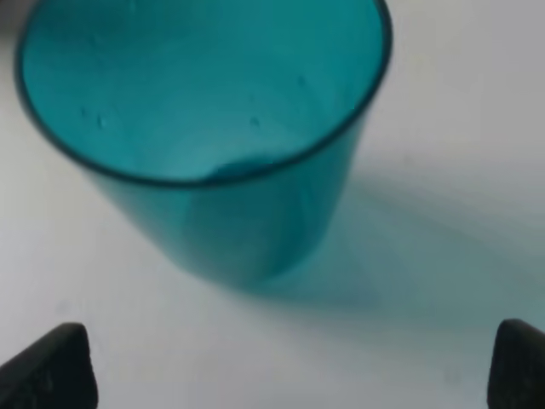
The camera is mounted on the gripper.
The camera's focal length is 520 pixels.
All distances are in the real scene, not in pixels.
[request] Compute the norm of the vector from pixel [41, 304] to pixel [48, 322].
[reply] Best guess: 7 millimetres.
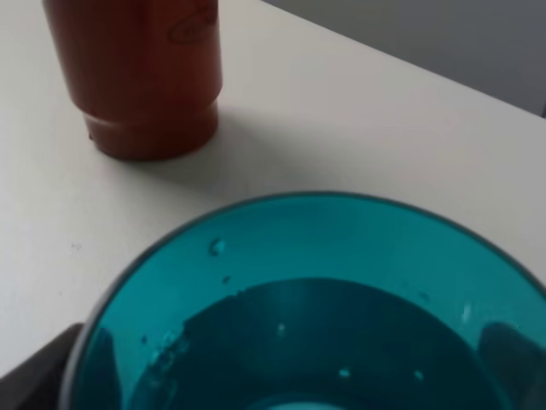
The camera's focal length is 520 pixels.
[request] Compute the norm of the vector from the red cup located at [136, 68] to pixel [110, 241].
[reply] Best guess: 74 millimetres.
